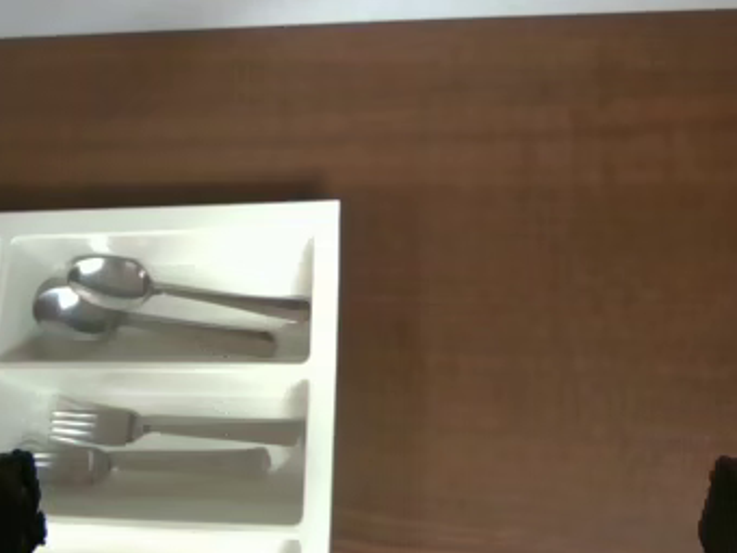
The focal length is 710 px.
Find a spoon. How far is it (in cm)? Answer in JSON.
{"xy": [72, 319], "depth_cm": 53.2}
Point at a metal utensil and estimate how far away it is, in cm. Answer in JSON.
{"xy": [87, 423], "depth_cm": 51.8}
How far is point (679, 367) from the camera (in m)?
0.477
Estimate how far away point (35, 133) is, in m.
0.626
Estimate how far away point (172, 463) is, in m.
0.511
